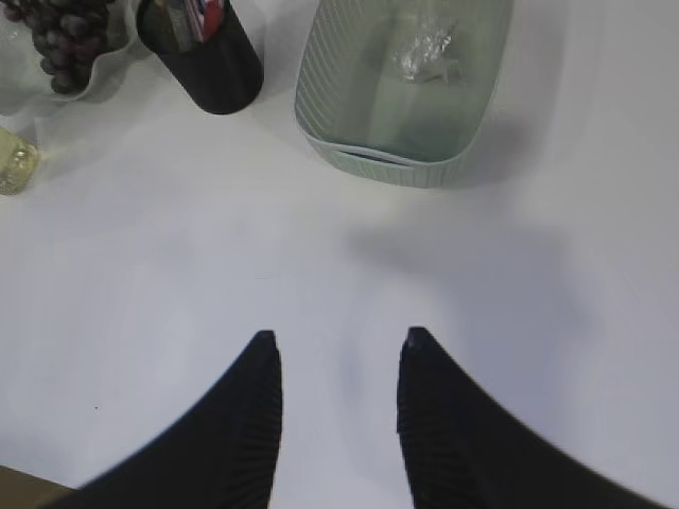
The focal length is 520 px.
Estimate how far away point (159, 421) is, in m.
0.450
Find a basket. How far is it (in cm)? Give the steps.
Position in the image: (383, 127)
Edges: (302, 59), (489, 100)
Size in the image = √((489 − 302)² + (100 − 59)²) = 191 px
True size ≈ 17.4 cm
Distance = focal length × true size / size in the image = 520 × 17.4 / 191 = 47.4 cm
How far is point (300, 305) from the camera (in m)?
0.459
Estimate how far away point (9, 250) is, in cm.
52.1
